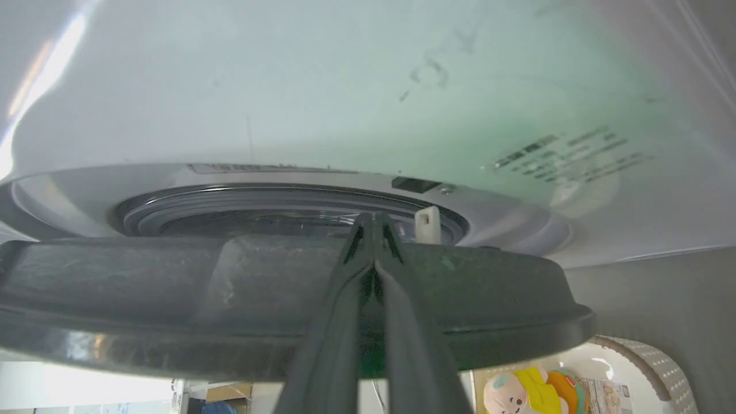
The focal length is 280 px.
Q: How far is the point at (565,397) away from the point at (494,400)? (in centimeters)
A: 10.7 cm
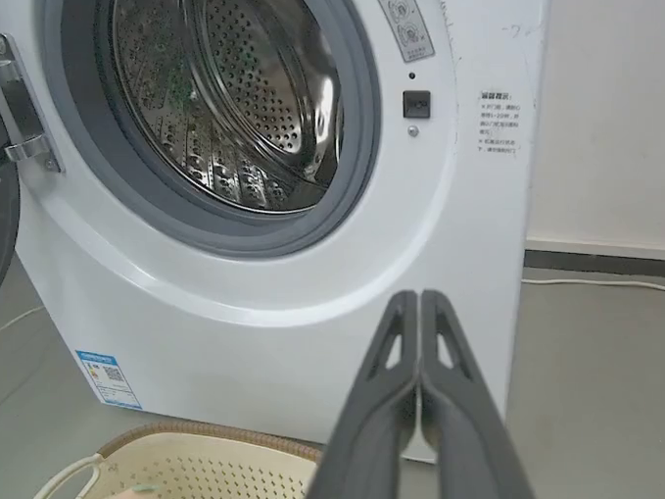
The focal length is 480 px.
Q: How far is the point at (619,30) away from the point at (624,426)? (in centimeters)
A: 61.6 cm
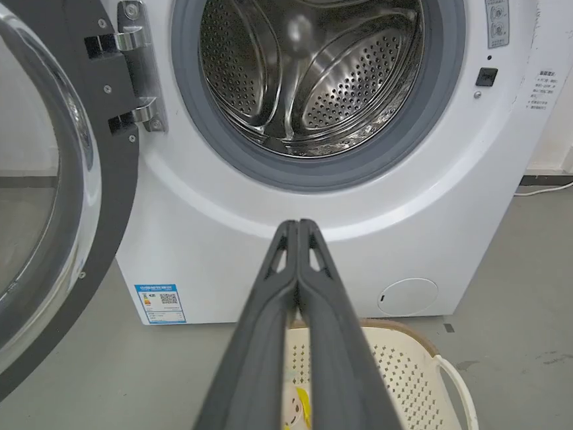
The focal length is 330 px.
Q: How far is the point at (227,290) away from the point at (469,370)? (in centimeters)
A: 46.7 cm
